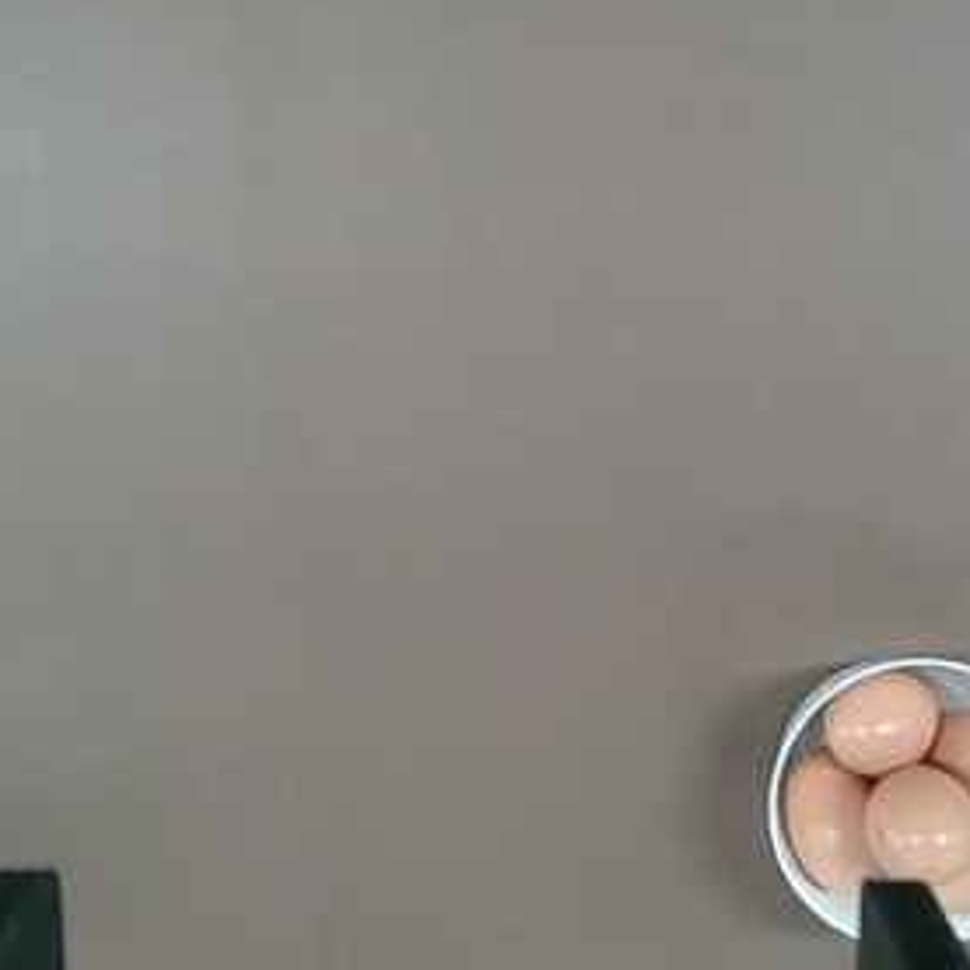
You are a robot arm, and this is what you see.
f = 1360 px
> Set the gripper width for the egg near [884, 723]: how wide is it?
4.3 centimetres
